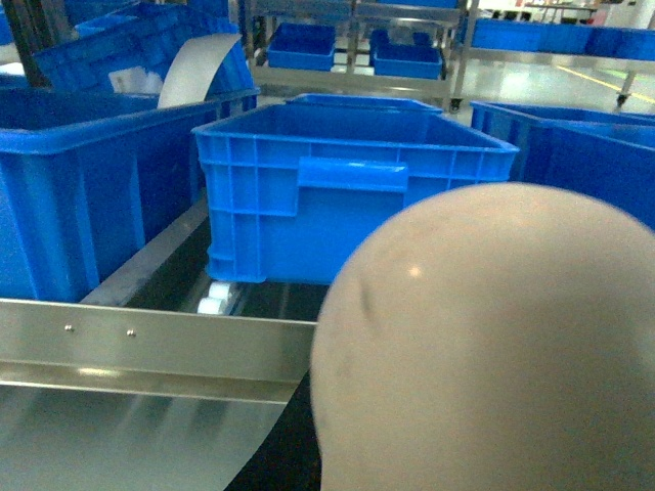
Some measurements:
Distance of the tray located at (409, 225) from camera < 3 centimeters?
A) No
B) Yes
A
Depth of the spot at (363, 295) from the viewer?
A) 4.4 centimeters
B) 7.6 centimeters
B
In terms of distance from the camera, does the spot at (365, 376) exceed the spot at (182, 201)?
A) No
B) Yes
A
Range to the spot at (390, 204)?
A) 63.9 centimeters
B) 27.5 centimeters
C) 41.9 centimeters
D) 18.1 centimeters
C
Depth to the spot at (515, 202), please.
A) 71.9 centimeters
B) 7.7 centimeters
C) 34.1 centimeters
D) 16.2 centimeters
B
